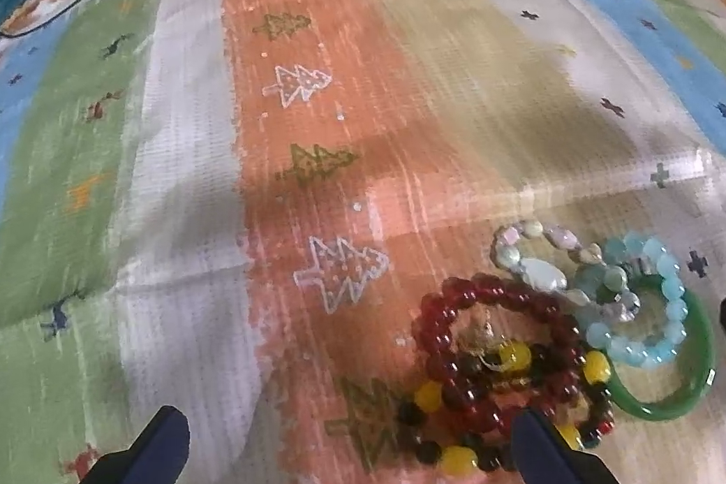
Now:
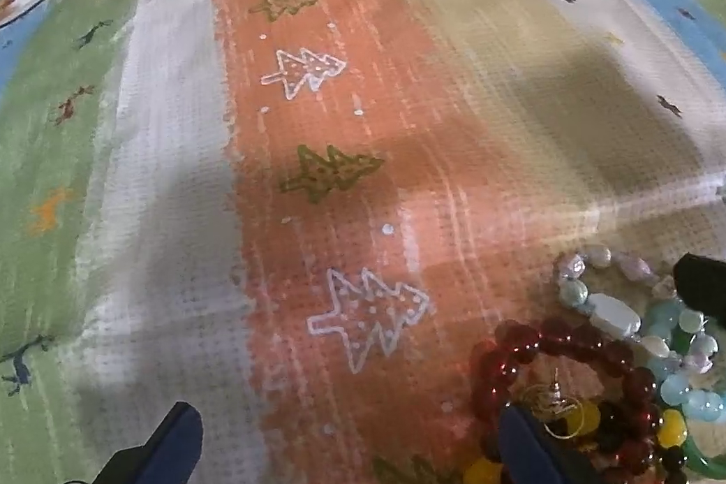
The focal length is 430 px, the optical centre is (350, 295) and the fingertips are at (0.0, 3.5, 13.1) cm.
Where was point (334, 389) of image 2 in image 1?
[312, 325]
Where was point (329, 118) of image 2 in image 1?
[316, 121]
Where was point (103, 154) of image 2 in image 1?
[131, 147]
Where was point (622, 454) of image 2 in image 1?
[549, 384]
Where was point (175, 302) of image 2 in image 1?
[191, 260]
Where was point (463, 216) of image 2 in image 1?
[418, 197]
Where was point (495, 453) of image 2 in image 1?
[438, 378]
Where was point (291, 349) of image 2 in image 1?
[280, 295]
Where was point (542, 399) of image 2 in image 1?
[478, 336]
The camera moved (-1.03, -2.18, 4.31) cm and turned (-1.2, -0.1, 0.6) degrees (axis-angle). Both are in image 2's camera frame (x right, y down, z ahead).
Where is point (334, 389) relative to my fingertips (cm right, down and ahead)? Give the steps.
Same point in image 1: (312, 325)
Lens distortion: small
Without the rotation = (312, 325) rotated by (1.2, 0.1, -0.6) degrees = (313, 316)
Disparity in y = 316 - 389 = -73 px
Pixels from centre = 316 - 295 = 21 px
Depth = (focal length * move down - pixels from centre * move ahead) / disparity = (430 * (-2.18) - 21 * 4.31) / (-73) = (-937.4 - 90.51) / (-73) = -1027.91 / (-73) = 14.1 cm
Right of the camera = (x - centre x) * depth / focal length = (334 - 350) * 14.1 / 430 = -0.5 cm
Down from the camera = (y - centre y) * depth / focal length = (389 - 295) * 14.1 / 430 = 3.1 cm
Offset = (right, down, depth) - fingertips = (-0.5, 3.1, 14.1) - (0.0, 3.5, 13.1) = (-0.5, -0.4, 1.0) cm
Between the fingers? maybe
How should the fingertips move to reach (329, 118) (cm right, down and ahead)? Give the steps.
Same point in image 1: (316, 121)
Lens distortion: too large to triangulate
Depth by eye: about 18.0 cm
Right of the camera: about -1.0 cm
Down from the camera: about -7.9 cm
Offset = (right, down, depth) - fingertips = (-1.0, -7.9, 18.0) - (0.0, 3.5, 13.1) = (-1.0, -11.4, 4.9) cm
Between the fingers? no
